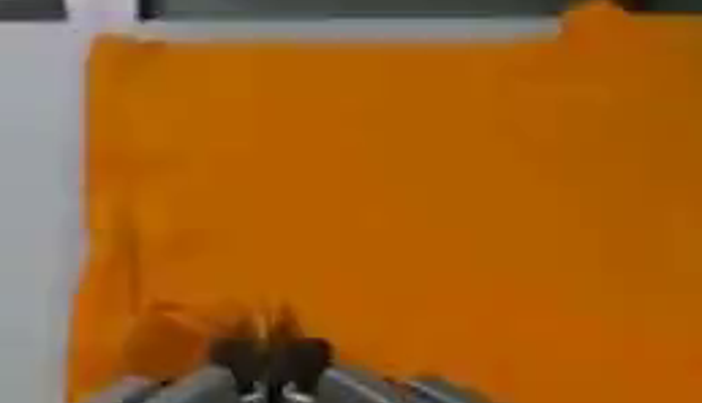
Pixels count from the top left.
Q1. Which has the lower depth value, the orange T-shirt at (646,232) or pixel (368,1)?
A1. The orange T-shirt at (646,232) is nearer.

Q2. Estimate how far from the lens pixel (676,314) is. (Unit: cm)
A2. Approximately 37.5 centimetres.

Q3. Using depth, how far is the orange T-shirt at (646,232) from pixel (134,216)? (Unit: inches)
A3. 8.9 inches or so.

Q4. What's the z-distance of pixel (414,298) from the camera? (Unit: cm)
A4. Estimated at 36.5 centimetres.

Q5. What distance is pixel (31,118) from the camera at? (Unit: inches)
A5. Estimated at 18.2 inches.

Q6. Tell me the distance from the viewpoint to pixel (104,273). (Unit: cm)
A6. Looks like 34.4 centimetres.

